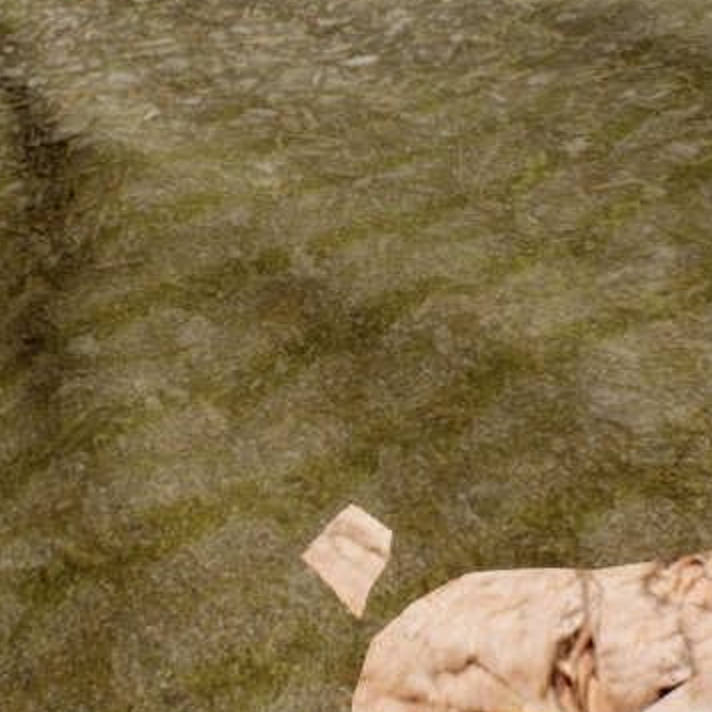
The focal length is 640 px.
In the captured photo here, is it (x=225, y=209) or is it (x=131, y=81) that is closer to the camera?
(x=225, y=209)

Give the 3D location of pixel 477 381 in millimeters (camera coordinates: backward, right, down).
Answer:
(-13230, 2491, 513)

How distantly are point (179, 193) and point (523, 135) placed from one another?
10807mm

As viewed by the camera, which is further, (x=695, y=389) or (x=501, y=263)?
(x=501, y=263)

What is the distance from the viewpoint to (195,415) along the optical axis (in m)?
13.9

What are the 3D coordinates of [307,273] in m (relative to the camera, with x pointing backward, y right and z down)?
(-16.52, -1.27, -2.15)

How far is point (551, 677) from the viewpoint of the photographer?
8885 millimetres

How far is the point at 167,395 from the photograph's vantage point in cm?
1440

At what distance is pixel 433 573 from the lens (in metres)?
10.9

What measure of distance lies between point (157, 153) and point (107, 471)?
1221 centimetres

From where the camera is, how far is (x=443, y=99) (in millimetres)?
23178

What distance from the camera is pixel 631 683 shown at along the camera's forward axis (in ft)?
27.9

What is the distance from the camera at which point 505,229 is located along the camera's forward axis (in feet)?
55.7

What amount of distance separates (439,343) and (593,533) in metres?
5.20

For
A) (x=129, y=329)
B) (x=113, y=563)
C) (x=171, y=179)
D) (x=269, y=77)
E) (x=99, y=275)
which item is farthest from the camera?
(x=269, y=77)

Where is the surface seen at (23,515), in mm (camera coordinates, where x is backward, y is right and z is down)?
(-12817, -6693, 3190)

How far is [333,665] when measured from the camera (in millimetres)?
9983

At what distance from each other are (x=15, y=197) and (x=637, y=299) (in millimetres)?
19548

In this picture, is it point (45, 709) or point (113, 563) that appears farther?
point (113, 563)

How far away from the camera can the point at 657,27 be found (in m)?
22.4

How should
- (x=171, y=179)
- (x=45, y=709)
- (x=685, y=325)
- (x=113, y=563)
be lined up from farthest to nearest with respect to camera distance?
(x=171, y=179), (x=685, y=325), (x=113, y=563), (x=45, y=709)

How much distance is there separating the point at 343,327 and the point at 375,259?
94.4 inches

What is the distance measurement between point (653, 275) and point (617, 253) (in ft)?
3.74
